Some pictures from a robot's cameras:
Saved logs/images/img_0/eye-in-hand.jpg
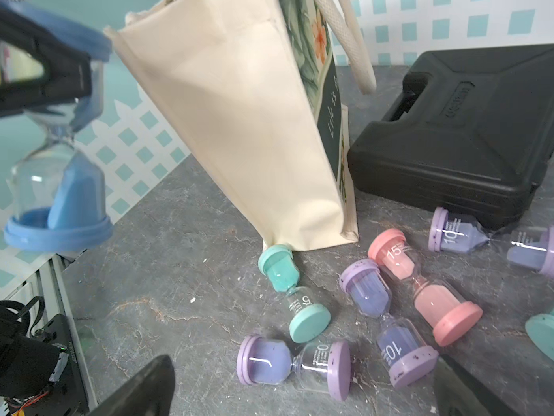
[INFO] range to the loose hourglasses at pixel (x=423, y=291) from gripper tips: 7 inches
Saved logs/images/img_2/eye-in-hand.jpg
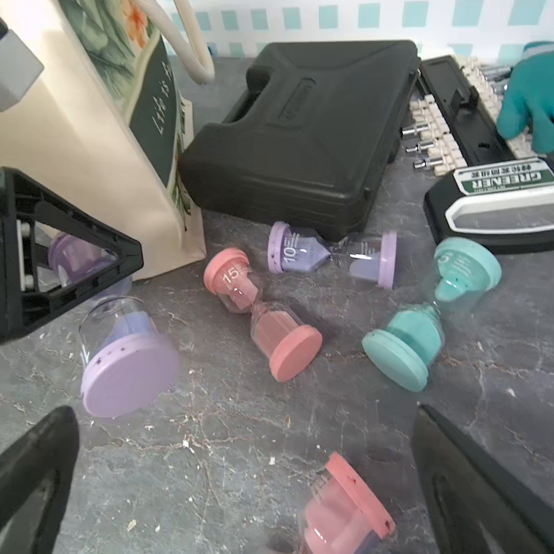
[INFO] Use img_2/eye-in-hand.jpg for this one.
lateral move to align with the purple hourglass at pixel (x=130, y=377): left by 2 inches
